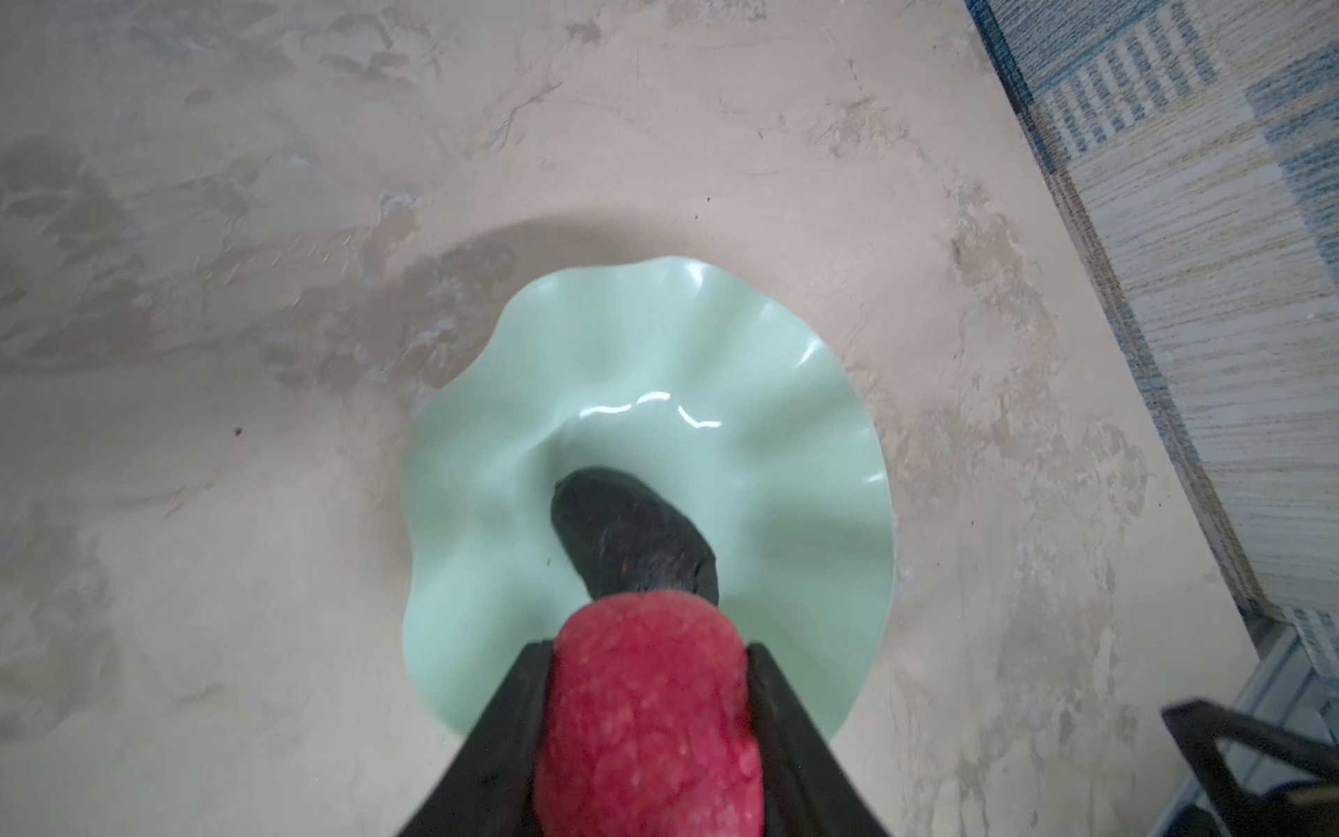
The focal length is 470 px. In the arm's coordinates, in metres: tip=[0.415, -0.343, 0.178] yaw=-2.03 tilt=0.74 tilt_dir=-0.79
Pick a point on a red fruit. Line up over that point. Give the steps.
Red fruit: pixel (645, 718)
Spot straight below the gripper: (641, 676)
Offset right in the picture ≈ -0.005 m
Offset up in the picture ≈ 0.000 m
Picture right, in the arm's axes = (cos(yaw), sin(yaw)) = (cos(-2.03), sin(-2.03)) = (-0.443, -0.896)
Picture up, in the arm's axes = (-sin(yaw), cos(yaw)) = (0.896, -0.443)
Move = offset right × picture right + offset up × picture up = -0.005 × (-0.443, -0.896) + 0.000 × (0.896, -0.443) = (0.002, 0.004) m
Goal = tip + move = (0.415, -0.343) + (0.002, 0.004) = (0.417, -0.339) m
Length of the move = √(0.002² + 0.004²) = 0.004 m
Lined up to begin with (within 0.02 m)? 0.004 < 0.02, so yes
